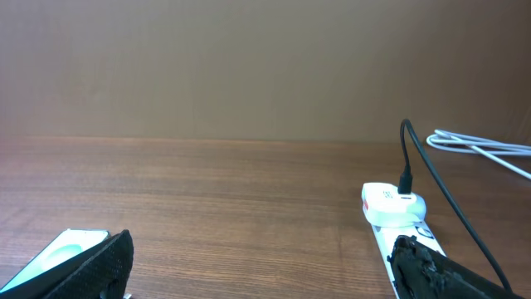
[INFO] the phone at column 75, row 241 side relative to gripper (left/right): left
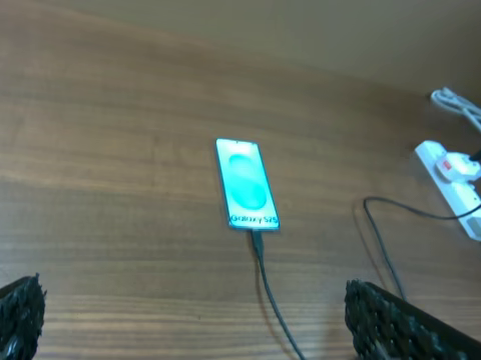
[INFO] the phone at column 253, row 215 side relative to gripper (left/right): right
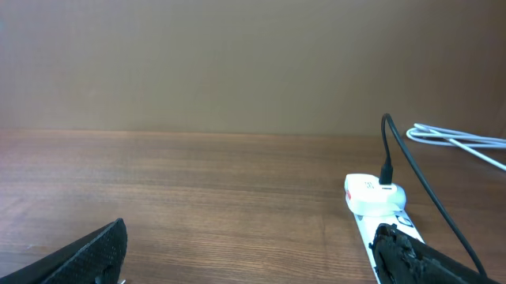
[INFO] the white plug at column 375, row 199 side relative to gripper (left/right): right
